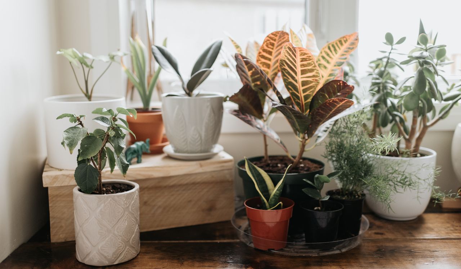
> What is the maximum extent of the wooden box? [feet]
My estimate is 1.2 feet.
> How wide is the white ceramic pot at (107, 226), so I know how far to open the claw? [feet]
Roughly 0.4 feet.
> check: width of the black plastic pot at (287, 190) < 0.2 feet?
No.
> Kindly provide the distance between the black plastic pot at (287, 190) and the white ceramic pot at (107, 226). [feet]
approx 1.2 feet
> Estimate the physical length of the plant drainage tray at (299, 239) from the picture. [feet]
It's about 0.8 feet long.
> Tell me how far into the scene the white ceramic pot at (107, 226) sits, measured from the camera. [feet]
Roughly 3.7 feet.
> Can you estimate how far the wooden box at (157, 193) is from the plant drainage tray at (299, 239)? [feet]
Approximately 1.0 feet.
